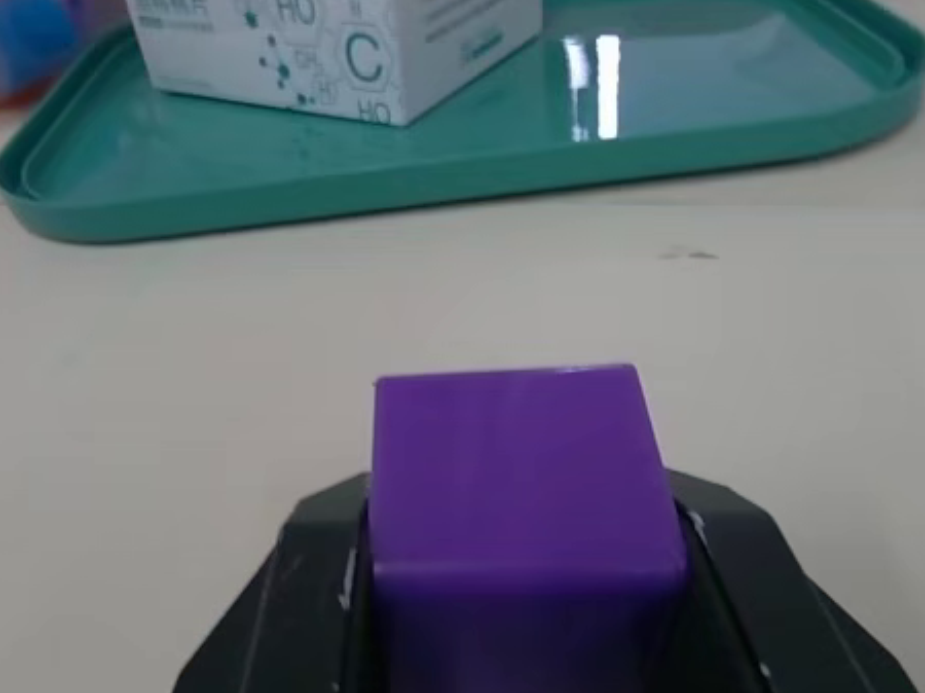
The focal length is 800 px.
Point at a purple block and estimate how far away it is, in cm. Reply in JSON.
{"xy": [525, 529], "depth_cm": 7.4}
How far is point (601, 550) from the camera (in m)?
0.072
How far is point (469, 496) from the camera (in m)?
0.078
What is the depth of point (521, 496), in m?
0.077
